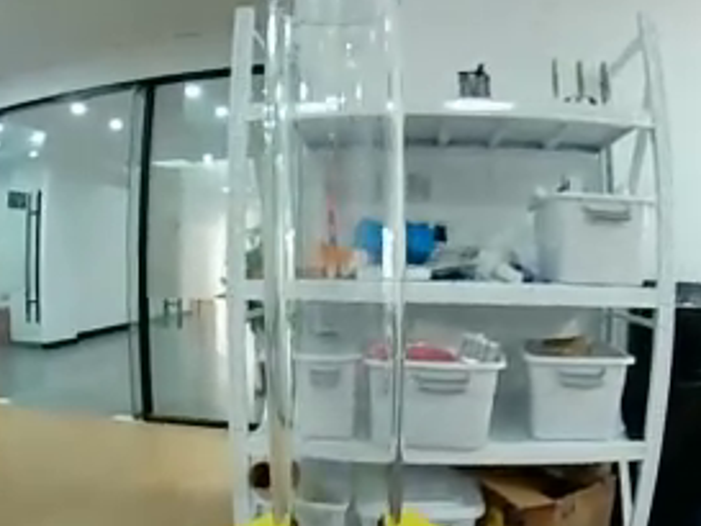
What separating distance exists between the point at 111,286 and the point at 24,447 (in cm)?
135.9

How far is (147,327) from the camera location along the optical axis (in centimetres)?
342.8

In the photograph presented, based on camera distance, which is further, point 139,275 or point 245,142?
point 139,275

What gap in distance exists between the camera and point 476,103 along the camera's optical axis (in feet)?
4.406

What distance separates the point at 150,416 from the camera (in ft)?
11.200

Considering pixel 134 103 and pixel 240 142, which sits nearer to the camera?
pixel 240 142

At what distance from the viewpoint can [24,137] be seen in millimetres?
3758

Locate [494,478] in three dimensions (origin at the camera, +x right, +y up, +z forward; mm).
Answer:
(401, -593, 1386)

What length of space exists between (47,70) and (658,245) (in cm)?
416.4

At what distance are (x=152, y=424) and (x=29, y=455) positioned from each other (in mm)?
908

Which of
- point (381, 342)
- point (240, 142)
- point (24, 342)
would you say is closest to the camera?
point (381, 342)

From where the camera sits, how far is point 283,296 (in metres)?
0.095

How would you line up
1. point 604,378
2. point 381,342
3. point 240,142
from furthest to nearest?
1. point 240,142
2. point 604,378
3. point 381,342

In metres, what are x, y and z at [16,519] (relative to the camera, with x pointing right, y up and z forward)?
(-1.443, -1.058, 1.811)

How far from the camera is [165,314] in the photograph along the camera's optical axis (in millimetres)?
3436

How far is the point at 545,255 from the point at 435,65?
0.791 meters

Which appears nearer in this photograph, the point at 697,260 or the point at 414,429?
the point at 414,429

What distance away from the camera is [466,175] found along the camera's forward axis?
1803 millimetres

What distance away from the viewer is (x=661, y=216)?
1.237 metres

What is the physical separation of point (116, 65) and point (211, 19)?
0.877 meters

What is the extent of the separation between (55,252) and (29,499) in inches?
87.99

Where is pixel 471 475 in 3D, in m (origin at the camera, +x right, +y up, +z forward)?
(0.362, -0.631, 1.504)

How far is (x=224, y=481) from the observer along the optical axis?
2452mm
